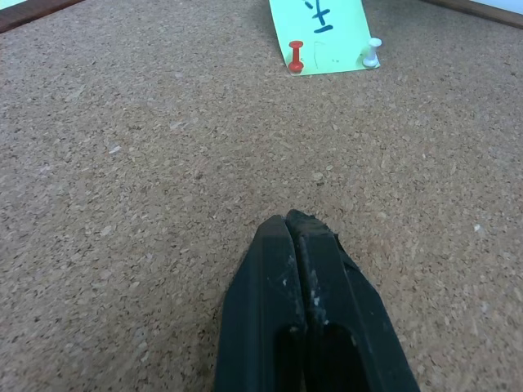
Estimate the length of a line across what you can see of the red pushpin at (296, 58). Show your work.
Actual size ~ 1.5 cm
Edge pixels: (296, 41), (296, 73)
Size in pixels = 73 - 41 = 32 px
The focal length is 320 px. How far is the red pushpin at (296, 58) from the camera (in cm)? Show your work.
Depth = focal length * actual size / size in pixels = 320 * 1.5 / 32 = 15.0 cm
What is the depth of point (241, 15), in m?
0.195
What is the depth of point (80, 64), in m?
0.154
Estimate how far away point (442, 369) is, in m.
0.084
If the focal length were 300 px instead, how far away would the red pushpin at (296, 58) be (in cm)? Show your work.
Depth = focal length * actual size / size in pixels = 300 * 1.5 / 32 = 14.1 cm
